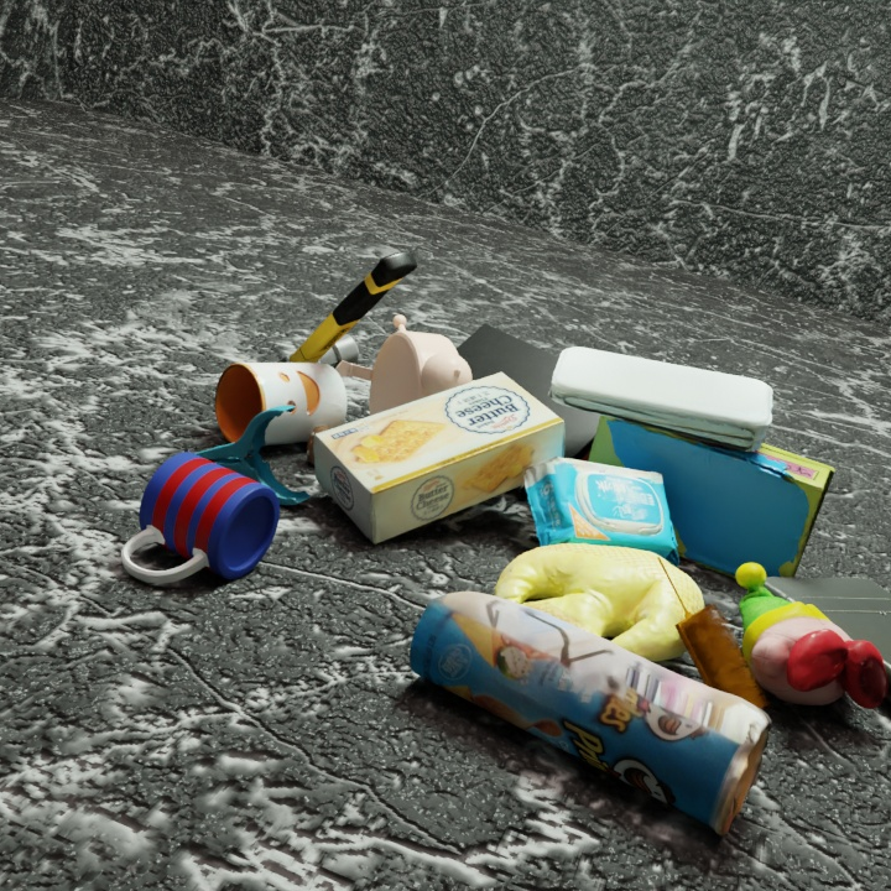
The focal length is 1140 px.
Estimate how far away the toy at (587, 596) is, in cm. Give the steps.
Opposite edges: (500, 573), (685, 651)
Real size ≈ 16.0 cm
Apparent size = sqrt((685 - 500)^2 + (651 - 573)^2) = 201 px
Depth = focal length * real size / apparent size = 1140 * 16.0 / 201 = 90.7 cm
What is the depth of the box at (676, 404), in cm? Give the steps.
Opposite edges: (554, 366), (771, 419)
Real size ≈ 21.3 cm
Apparent size = sqrt((771 - 554)^2 + (419 - 366)^2) = 223 px
Depth = focal length * real size / apparent size = 1140 * 21.3 / 223 = 108.9 cm
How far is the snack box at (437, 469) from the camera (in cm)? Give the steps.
Opposite edges: (325, 492), (554, 412)
Real size ≈ 22.0 cm
Apparent size = sqrt((554 - 325)^2 + (492 - 412)^2) = 243 px
Depth = focal length * real size / apparent size = 1140 * 22.0 / 243 = 103.2 cm
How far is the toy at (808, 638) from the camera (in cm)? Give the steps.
Opposite edges: (734, 576), (887, 684)
Real size ≈ 14.6 cm
Apparent size = sqrt((887 - 734)^2 + (684 - 576)^2) = 187 px
Depth = focal length * real size / apparent size = 1140 * 14.6 / 187 = 89.0 cm
